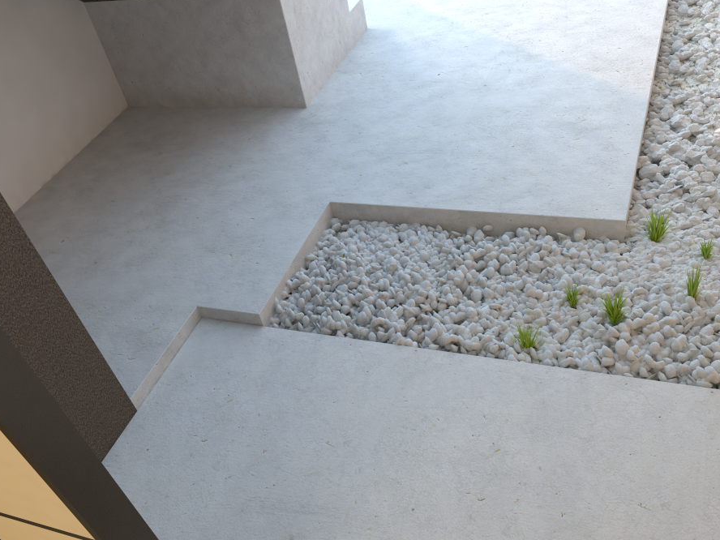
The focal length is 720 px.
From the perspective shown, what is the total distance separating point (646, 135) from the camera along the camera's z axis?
10.5 feet

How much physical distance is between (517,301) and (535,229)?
403 millimetres

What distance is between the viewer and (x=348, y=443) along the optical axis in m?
2.17

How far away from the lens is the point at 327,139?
138 inches

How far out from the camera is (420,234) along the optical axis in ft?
9.70

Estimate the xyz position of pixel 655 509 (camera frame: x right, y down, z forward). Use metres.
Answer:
(0.78, 0.63, 1.83)

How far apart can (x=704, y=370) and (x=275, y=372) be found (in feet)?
4.48

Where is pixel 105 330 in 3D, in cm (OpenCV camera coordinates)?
(-97, 23, 271)

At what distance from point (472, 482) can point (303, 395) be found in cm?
65

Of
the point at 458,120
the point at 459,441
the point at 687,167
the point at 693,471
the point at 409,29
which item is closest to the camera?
the point at 693,471

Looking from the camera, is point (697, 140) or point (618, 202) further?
point (697, 140)

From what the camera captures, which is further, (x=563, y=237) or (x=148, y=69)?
(x=148, y=69)

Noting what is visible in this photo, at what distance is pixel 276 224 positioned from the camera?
305 cm

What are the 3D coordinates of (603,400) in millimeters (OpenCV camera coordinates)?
(733, 391, 2127)

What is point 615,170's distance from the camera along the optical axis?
2.91m

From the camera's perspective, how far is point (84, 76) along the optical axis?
3914 millimetres

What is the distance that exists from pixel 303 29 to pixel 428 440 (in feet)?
7.79

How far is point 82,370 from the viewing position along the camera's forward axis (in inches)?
86.0

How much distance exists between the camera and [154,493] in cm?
215

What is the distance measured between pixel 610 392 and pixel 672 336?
12.2 inches

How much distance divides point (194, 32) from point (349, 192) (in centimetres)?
132

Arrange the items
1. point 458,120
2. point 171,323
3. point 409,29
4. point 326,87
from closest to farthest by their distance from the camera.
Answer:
point 171,323 → point 458,120 → point 326,87 → point 409,29

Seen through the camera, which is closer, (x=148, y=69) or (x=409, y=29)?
(x=148, y=69)
